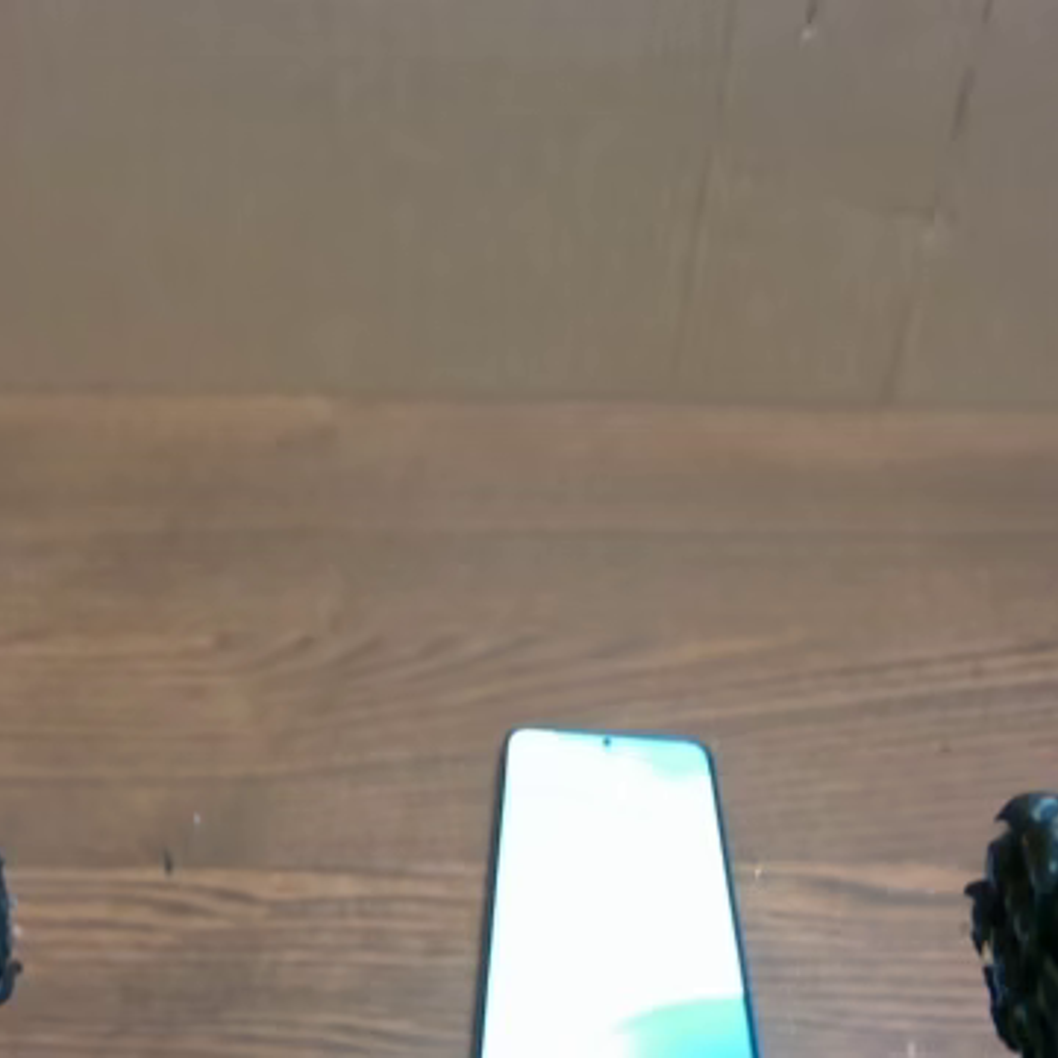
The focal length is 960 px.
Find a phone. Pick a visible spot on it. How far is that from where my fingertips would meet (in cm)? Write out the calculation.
Where the fingertips would meet: at (458, 869), depth ≈ 9.5 cm
Phone: at (618, 983), depth ≈ 26.9 cm
Forward = object depth - fingertip depth = 26.9 - 9.5 = 17.4 cm
Right of the fingertips ≈ 4.4 cm
Down from the fingertips ≈ 9.4 cm
Distance = √(forward² + right² + down²) = √(17.4² + 4.4² + 9.4²) = 20.3 cm
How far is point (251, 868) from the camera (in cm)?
30.7
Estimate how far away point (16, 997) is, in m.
0.267
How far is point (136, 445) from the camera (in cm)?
55.4
